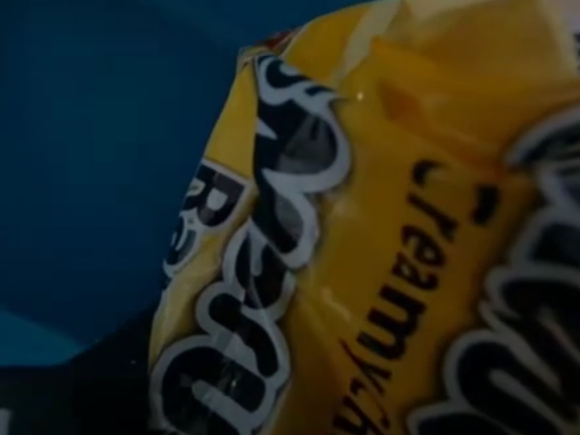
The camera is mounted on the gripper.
When pixel <374, 136> and pixel <136, 83> are compared by distance to the camera, the closer is pixel <374, 136>.
From the lens, pixel <9, 84> is about 11.3 centimetres away.
In camera coordinates, pixel <47, 188> has a depth of 12.0 centimetres.
Between pixel <133, 69> and pixel <221, 246>, the nearer to the camera turns out to be pixel <221, 246>.
Seen from the camera, pixel <208, 317> lies at a depth of 6.3 centimetres.
The estimated distance from pixel <47, 188> to pixel <221, 246> is 8.3 centimetres.
